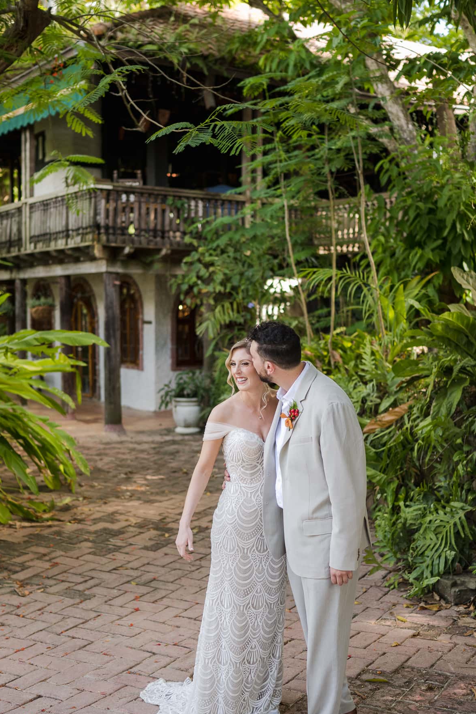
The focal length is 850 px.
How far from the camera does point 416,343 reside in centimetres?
624

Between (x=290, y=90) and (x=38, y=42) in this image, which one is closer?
(x=38, y=42)

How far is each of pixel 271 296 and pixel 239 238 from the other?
1044 mm

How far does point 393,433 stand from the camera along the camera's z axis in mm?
6360

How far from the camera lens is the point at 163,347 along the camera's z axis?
54.7 ft

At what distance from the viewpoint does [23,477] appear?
23.3 ft

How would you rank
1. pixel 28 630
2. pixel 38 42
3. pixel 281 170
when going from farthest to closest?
pixel 281 170 > pixel 38 42 > pixel 28 630

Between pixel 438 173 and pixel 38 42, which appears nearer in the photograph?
pixel 38 42

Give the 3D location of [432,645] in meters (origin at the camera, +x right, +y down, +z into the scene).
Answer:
(1.11, 1.65, 4.81)

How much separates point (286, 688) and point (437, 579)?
1.59 metres

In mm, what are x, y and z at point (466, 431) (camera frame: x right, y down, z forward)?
(1509, 488, 5572)

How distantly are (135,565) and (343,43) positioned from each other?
4.62 metres

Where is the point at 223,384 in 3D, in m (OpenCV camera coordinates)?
(-0.23, 0.44, 13.57)

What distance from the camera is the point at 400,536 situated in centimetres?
603

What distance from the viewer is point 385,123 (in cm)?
875

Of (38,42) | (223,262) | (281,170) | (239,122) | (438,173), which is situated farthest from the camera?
(223,262)

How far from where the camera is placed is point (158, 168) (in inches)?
650

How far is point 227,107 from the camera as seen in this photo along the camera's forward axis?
4.91 metres

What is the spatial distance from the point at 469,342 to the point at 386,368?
1528 mm

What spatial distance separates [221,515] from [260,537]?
8.2 inches

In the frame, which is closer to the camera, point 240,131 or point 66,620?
point 240,131

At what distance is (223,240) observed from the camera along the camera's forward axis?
12863mm

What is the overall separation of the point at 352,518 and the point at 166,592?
289cm
